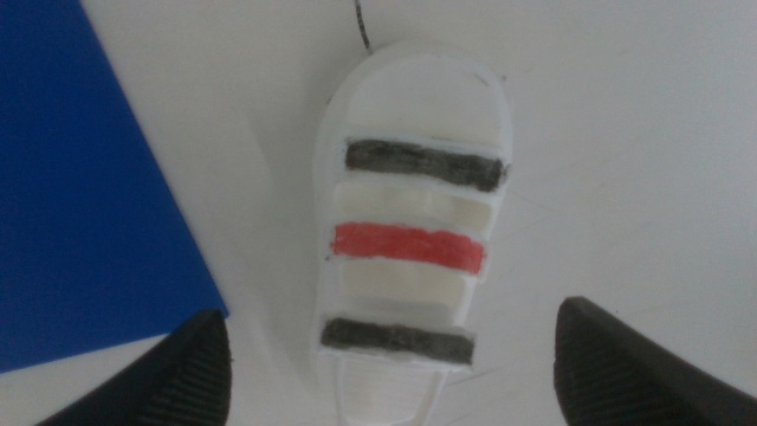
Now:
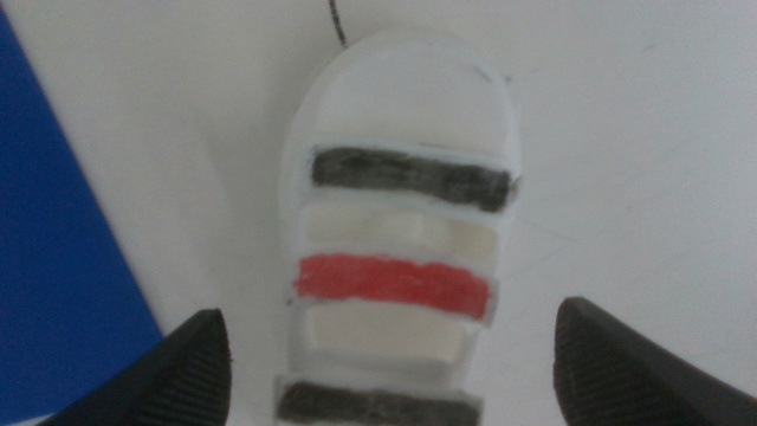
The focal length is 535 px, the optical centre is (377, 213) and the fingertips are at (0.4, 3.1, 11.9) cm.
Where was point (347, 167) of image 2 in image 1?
[373, 155]
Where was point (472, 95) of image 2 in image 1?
[473, 97]
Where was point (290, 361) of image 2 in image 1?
[328, 303]
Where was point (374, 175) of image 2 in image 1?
[394, 162]
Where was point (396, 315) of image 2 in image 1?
[411, 269]
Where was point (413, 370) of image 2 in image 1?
[424, 311]
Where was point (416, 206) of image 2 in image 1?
[427, 186]
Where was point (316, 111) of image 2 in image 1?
[347, 107]
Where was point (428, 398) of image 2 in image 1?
[435, 331]
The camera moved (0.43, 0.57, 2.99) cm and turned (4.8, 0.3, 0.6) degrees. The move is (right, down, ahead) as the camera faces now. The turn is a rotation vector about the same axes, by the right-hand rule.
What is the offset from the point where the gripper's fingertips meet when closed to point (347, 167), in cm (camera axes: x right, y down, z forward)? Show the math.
Match in image 1: (373, 155)
Lens distortion: small
With the camera's turn undone = (373, 155) rotated by (-4.8, -0.3, -0.6) degrees = (370, 200)
Parallax in y = 200 - 167 = 33 px
Pixels from centre = 200 - 213 = -13 px
Depth = (focal length · move down - pixels from centre · move ahead) / parallax = (535 · 0.57 - (-13) · 2.99) / 33 = (304.95 - (-38.87)) / 33 = 343.82 / 33 = 10.4 cm
Right of the camera = (x - centre x) · depth / focal length = (347 - 377) · 10.4 / 535 = -0.6 cm
Down from the camera = (y - centre y) · depth / focal length = (167 - 213) · 10.4 / 535 = -0.9 cm
Offset = (right, down, depth) - fingertips = (-0.6, -0.9, 10.4) - (0.4, 3.1, 11.9) = (-1.0, -4.0, -1.5) cm
Between the fingers? no
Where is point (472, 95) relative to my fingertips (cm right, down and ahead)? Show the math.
Match in image 1: (473, 97)
Lens distortion: small
With the camera's turn undone = (473, 97) rotated by (-4.8, -0.3, -0.6) degrees = (468, 142)
Parallax in y = 142 - 95 = 47 px
Pixels from centre = 142 - 213 = -71 px
Depth = (focal length · move down - pixels from centre · move ahead) / parallax = (535 · 0.57 - (-71) · 2.99) / 47 = (304.95 - (-212.29)) / 47 = 517.24 / 47 = 11.0 cm
Right of the camera = (x - centre x) · depth / focal length = (472 - 377) · 11.0 / 535 = 2.0 cm
Down from the camera = (y - centre y) · depth / focal length = (95 - 213) · 11.0 / 535 = -2.4 cm
Offset = (right, down, depth) - fingertips = (2.0, -2.4, 11.0) - (0.4, 3.1, 11.9) = (1.6, -5.5, -0.9) cm
Between the fingers? no
